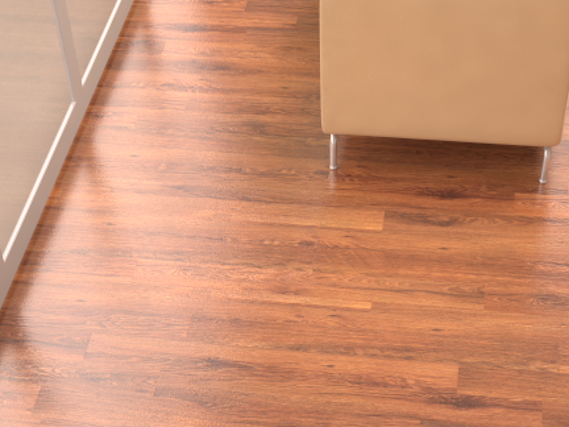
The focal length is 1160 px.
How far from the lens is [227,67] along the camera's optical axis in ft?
16.5

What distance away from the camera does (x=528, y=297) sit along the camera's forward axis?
3921 mm

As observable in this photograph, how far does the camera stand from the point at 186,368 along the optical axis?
3733mm

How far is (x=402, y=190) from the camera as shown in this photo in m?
4.37

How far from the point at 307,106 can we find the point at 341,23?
0.76 metres

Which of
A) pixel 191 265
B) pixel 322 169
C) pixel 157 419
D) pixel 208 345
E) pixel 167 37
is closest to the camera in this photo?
pixel 157 419

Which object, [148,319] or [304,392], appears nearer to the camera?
[304,392]

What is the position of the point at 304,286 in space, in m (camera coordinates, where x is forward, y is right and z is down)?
(4.00, 0.07, 0.25)

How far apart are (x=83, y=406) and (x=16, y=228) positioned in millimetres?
775

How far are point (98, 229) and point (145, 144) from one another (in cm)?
52

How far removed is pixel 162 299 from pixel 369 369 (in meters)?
0.77

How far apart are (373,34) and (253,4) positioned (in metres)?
1.42

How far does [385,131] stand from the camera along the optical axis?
4.32 m

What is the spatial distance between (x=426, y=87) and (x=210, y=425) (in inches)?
56.9

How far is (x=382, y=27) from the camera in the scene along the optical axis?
405cm

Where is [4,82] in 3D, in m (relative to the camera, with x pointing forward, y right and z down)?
(3.94, -0.92, -0.42)

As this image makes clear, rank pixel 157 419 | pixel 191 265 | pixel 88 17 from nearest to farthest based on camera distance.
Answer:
pixel 157 419 → pixel 191 265 → pixel 88 17

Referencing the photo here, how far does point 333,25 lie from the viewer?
4.08 meters

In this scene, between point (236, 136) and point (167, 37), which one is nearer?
point (236, 136)

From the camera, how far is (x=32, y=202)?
4.21 m

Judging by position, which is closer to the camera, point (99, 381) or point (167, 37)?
point (99, 381)

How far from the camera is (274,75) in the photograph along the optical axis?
496cm

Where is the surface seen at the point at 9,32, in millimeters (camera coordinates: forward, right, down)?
(3974, -902, -584)
